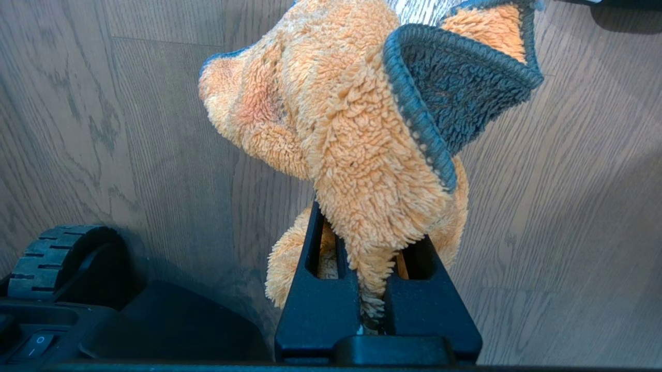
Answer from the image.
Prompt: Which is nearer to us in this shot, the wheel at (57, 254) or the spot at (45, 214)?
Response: wheel at (57, 254)

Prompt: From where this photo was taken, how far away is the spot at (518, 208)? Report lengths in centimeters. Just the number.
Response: 44.9

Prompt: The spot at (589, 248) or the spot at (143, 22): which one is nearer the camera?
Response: spot at (143, 22)

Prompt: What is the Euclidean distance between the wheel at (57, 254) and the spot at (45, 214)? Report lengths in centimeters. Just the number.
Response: 13.5

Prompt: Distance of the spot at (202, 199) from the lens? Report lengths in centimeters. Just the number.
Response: 44.6

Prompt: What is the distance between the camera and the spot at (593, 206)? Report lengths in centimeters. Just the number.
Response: 44.5

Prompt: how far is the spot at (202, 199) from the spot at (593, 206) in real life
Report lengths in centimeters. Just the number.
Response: 53.0

